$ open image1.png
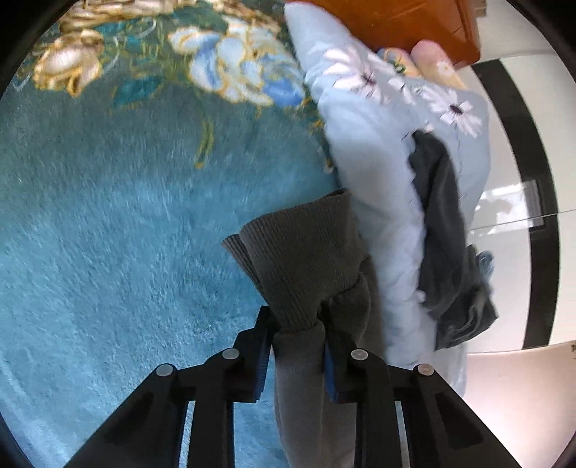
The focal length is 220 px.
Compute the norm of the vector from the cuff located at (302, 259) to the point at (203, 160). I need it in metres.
About 0.113 m apart.
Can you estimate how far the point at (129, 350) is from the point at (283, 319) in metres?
~0.101 m
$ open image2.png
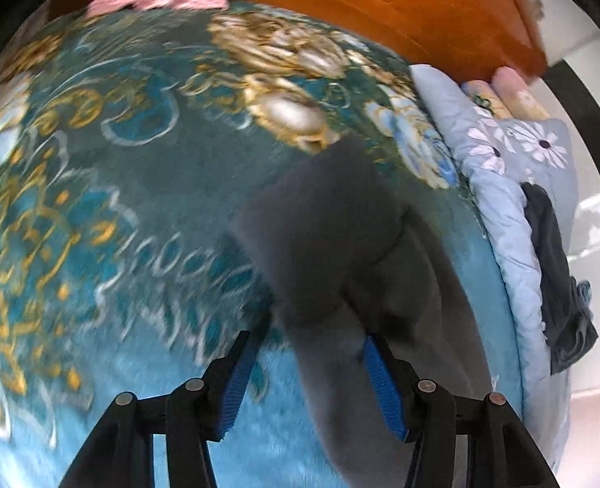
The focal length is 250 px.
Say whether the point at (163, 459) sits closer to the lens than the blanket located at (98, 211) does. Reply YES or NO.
YES
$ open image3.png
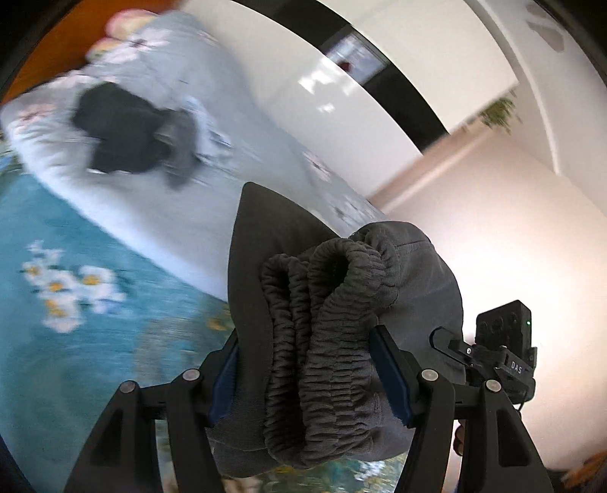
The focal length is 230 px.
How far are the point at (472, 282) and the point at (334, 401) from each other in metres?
Around 2.010 m.
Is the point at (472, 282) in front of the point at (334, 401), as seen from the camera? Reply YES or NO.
NO
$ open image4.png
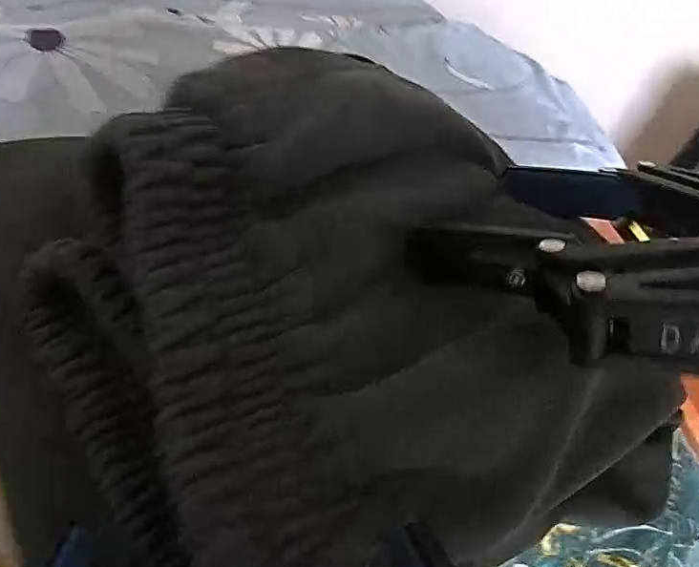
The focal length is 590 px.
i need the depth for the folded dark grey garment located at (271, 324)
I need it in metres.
It's about 0.128 m away.
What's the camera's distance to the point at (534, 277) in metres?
It's about 0.148 m away.
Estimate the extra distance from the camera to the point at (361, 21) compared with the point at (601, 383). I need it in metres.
Around 0.507 m deeper.
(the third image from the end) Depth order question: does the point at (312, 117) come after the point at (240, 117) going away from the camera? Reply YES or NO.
YES
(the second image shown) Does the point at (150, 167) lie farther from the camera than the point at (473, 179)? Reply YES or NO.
NO
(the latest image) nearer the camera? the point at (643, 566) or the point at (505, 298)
The point at (505, 298) is closer.
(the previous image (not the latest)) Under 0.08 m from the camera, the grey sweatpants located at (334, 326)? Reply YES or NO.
NO
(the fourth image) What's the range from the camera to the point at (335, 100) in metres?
0.153 m.
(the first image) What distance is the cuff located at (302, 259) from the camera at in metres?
Approximately 0.113 m.
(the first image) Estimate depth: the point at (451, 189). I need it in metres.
0.302 m from the camera.
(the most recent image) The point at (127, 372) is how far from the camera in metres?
0.132 m.
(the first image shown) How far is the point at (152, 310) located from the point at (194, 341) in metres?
Around 0.036 m, point to point.
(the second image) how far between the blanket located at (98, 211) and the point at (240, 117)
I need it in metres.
I get 0.129 m.
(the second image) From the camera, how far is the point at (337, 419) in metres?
Depth: 0.113 m.
